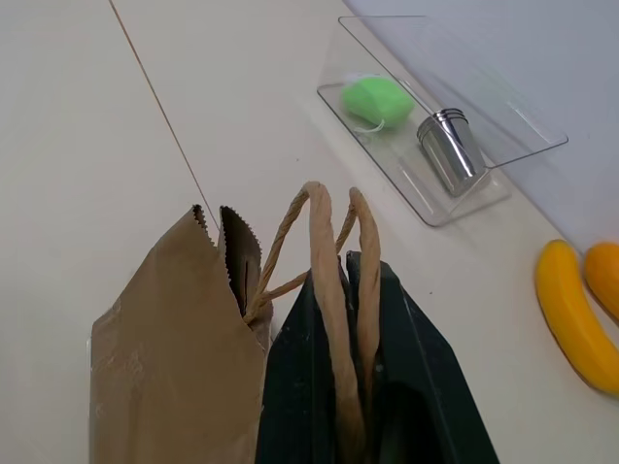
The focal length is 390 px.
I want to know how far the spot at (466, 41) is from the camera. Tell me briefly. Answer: Approximately 20.8 inches.
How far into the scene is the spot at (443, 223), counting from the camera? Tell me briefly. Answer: It's about 17.1 inches away.
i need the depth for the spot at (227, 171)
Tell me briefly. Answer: The spot at (227, 171) sits about 14.7 inches away.
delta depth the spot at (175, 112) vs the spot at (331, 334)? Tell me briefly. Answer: 12.9 inches behind.
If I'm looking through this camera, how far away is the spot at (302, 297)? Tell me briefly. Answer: Looks like 2.8 inches.
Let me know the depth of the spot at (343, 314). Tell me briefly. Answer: That's 2.7 inches.
